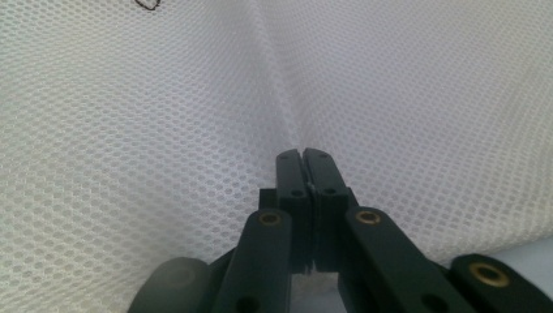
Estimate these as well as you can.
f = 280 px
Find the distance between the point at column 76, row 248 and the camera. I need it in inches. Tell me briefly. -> Estimated at 3.7 in.
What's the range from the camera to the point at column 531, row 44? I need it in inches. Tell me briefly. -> Estimated at 7.0 in.
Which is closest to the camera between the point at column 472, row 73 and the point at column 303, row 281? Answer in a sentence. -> The nearer one is the point at column 303, row 281.
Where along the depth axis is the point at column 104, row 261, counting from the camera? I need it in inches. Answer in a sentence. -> The depth is 3.7 in.
